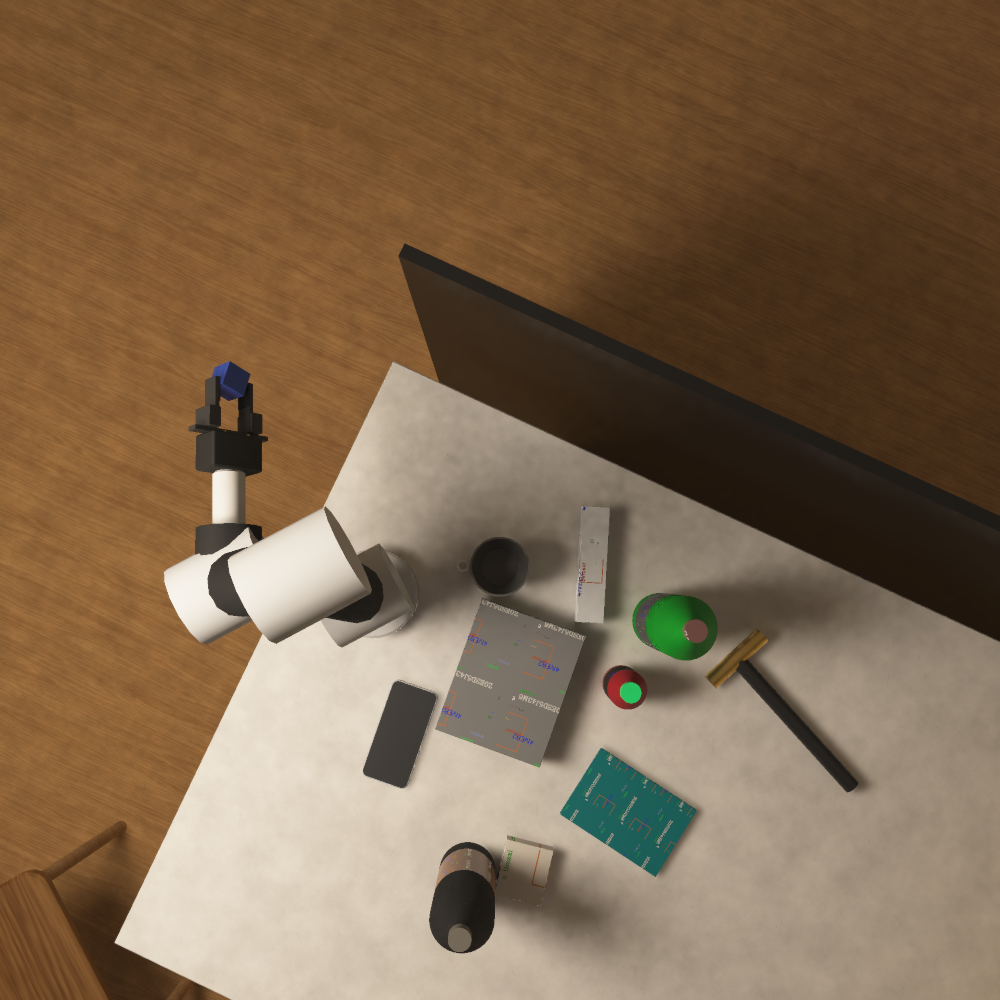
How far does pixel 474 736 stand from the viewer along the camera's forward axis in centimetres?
159.5

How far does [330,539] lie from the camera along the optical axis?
107.6 cm

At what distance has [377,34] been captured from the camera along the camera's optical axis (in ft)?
8.591

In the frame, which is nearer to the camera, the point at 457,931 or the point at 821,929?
the point at 457,931

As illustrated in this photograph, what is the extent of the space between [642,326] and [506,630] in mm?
1193

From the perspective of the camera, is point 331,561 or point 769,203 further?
point 769,203

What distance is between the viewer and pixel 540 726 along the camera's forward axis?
62.82 inches

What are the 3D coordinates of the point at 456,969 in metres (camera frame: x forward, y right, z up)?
(1.624, -0.067, -0.728)

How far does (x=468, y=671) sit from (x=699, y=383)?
0.556 meters

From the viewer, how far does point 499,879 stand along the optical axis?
1.606 m

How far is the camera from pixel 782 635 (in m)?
1.660

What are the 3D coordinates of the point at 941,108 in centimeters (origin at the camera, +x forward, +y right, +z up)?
(260.3, 109.7, 97.3)

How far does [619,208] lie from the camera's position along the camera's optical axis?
8.484 ft

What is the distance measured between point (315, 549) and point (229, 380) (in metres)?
0.348

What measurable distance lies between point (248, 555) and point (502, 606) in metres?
0.589

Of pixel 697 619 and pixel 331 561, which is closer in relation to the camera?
pixel 331 561

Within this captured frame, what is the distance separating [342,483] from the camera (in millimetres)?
1678
